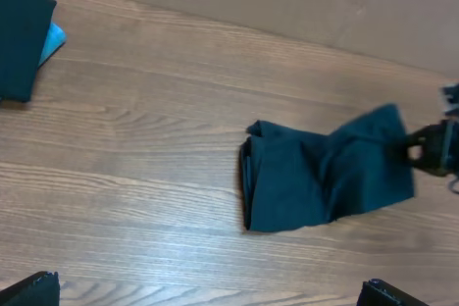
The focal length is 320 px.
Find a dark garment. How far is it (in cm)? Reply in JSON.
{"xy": [320, 178], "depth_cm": 56.4}
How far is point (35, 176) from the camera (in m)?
0.47
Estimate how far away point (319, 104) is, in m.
0.66
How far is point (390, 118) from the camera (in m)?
0.53
